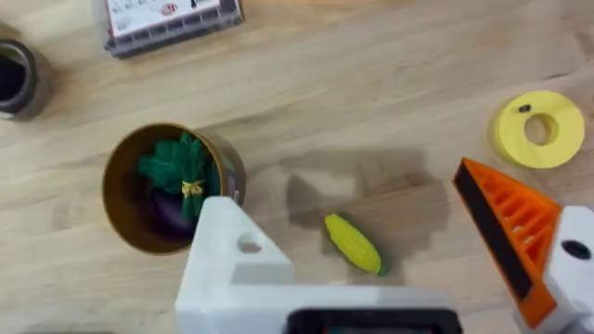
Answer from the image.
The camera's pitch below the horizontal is 79°.
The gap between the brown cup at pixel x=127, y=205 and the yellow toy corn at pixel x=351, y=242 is 0.103 m.
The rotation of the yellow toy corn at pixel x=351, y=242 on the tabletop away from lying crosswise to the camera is 46°.
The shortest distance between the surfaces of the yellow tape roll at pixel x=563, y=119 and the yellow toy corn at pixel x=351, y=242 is 0.183 m.
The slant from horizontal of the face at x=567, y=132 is 7°.
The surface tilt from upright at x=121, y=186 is 14°.
